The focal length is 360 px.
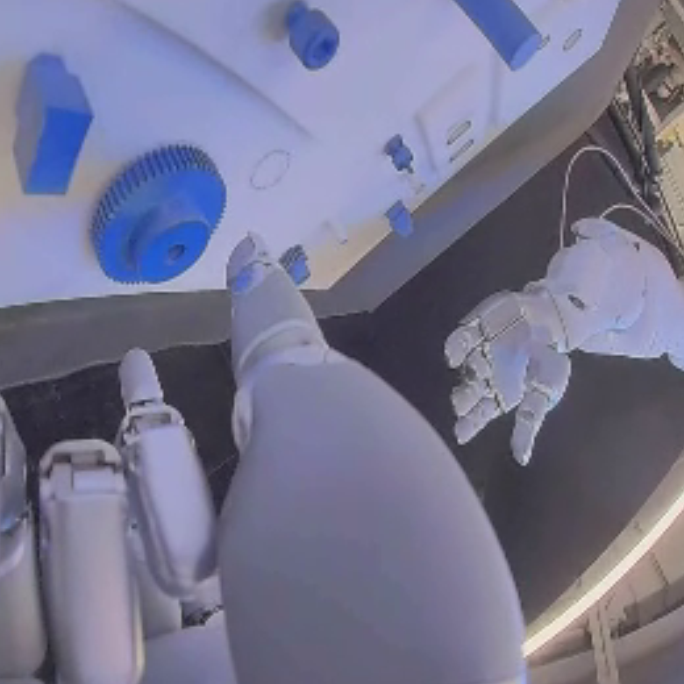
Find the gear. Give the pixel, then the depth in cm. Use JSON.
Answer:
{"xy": [159, 217], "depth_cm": 11.8}

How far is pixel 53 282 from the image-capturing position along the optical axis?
12.2cm

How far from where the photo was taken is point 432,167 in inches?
12.32

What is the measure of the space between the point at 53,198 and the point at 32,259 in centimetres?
2.7

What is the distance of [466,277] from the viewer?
0.819 meters

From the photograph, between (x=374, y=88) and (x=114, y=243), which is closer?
(x=114, y=243)

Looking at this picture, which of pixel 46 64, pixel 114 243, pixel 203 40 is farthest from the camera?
pixel 114 243

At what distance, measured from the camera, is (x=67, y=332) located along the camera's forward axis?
0.160 m

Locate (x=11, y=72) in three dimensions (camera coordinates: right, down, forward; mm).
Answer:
(-78, -62, 56)

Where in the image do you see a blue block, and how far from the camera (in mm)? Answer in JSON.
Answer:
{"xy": [53, 122], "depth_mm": 56}

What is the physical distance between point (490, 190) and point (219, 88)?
53.3cm

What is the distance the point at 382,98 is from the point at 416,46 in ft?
0.105

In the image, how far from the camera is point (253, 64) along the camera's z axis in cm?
10.7

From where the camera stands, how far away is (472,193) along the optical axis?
49.2 cm

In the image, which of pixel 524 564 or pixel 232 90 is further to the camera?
pixel 524 564

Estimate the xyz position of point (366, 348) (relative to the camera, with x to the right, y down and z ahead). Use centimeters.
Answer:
(7.1, 1.4, 102.1)

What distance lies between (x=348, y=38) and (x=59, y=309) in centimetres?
16.7

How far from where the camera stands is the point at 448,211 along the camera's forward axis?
0.499 metres

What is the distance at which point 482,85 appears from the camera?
233mm
